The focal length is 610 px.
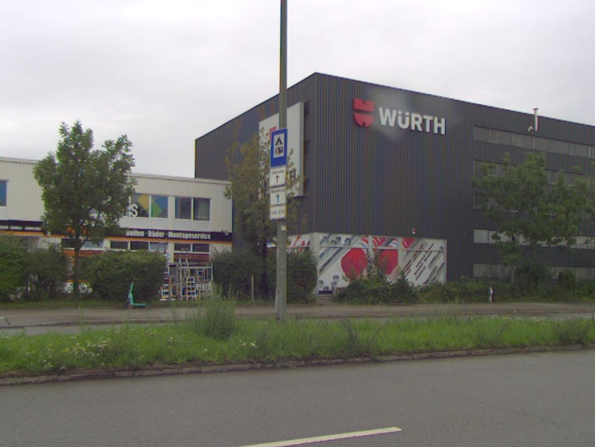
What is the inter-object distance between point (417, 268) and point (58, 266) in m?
22.5

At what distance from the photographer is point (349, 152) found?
36.4 metres

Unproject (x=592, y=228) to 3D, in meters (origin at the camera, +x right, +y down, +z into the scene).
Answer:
(20.18, 0.42, 43.38)

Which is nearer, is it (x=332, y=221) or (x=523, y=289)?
(x=332, y=221)

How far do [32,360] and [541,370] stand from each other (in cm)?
684

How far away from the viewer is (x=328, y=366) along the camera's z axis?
8.57 metres

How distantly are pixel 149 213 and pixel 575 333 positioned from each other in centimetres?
3318

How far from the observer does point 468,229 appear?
1612 inches

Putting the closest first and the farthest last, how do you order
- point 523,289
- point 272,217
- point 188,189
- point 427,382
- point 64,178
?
point 427,382 < point 64,178 < point 272,217 < point 523,289 < point 188,189

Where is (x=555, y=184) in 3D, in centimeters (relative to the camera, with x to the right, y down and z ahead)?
(1515, -216, 3733)

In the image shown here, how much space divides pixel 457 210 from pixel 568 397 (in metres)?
34.5

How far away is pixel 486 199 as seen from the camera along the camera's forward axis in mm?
39306

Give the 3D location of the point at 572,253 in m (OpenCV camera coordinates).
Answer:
(20.24, 2.18, 46.51)

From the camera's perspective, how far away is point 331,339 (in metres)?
9.47

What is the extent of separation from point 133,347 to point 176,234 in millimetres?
35024

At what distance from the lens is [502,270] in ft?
139

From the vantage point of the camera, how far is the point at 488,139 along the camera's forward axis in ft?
140

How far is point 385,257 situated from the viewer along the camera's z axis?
37459mm

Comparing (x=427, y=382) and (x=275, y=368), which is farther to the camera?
(x=275, y=368)

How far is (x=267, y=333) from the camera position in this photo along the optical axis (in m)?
9.05

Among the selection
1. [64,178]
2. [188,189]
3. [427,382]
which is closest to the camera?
[427,382]

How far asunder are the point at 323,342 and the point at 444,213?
31.9 m

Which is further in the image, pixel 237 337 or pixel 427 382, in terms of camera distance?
pixel 237 337
